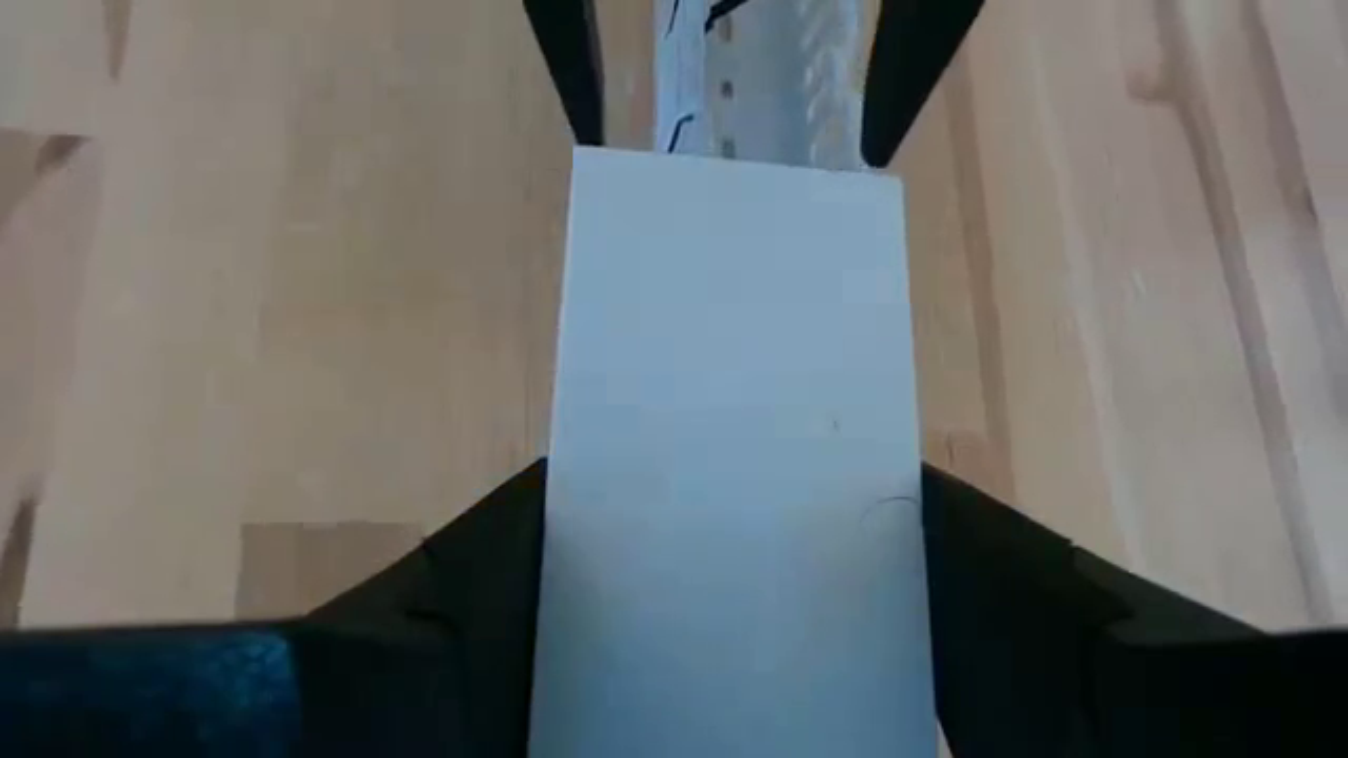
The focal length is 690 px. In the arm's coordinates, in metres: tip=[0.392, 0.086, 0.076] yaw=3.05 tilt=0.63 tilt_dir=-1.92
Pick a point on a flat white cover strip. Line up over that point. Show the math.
Flat white cover strip: at (736, 401)
Going straight down, the gripper lands at: (736, 498)
Offset right in the picture ≈ -0.007 m
Offset up in the picture ≈ 0.010 m
Picture right, in the arm's axes = (cos(yaw), sin(yaw)) = (cos(3.05), sin(3.05)) = (-0.996, 0.091)
Picture up, in the arm's axes = (-sin(yaw), cos(yaw)) = (-0.091, -0.996)
Move = offset right × picture right + offset up × picture up = -0.007 × (-0.996, 0.091) + 0.010 × (-0.091, -0.996) = (0.006, -0.011) m
Target = tip + move = (0.392, 0.086) + (0.006, -0.011) = (0.398, 0.075) m
Distance to move = √(0.006² + (-0.011)²) = 0.013 m
Lined up before moving (within 0.02 m)? 0.013 < 0.02, so yes
